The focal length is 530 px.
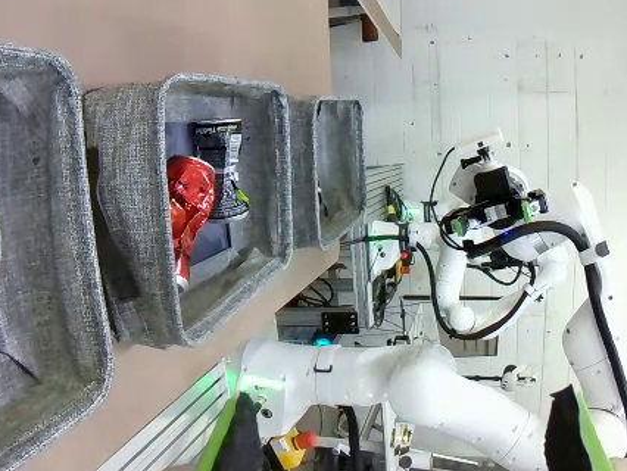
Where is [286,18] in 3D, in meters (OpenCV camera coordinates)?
(-0.051, -0.357, 0.831)

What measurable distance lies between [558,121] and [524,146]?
0.27 metres

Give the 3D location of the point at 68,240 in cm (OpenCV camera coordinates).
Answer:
(-15.9, 0.2, 32.2)

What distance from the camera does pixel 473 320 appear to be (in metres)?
1.88

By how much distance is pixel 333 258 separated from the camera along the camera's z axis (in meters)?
1.10

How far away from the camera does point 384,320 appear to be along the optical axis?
2.20 m

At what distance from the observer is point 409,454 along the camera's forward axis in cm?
226.7

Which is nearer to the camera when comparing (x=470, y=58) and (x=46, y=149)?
(x=46, y=149)

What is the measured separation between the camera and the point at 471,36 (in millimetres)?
3043

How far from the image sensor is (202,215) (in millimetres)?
514

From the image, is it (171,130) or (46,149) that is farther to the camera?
(171,130)

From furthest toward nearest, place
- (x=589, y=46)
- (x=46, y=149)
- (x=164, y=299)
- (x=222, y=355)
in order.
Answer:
1. (x=589, y=46)
2. (x=222, y=355)
3. (x=164, y=299)
4. (x=46, y=149)

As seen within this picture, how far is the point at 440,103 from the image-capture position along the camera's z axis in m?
3.17

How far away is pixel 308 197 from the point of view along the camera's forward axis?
0.74 m

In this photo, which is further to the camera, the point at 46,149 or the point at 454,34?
the point at 454,34

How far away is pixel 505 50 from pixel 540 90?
1.073 ft

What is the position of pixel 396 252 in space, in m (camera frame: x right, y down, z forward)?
(0.307, 0.062, 1.957)

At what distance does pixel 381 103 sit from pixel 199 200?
115.74 inches

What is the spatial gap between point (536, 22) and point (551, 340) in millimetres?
2049

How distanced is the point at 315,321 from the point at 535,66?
2.11 metres

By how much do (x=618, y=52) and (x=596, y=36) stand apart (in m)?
0.17

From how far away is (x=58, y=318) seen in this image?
343 mm

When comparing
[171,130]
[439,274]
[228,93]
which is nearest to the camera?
[171,130]
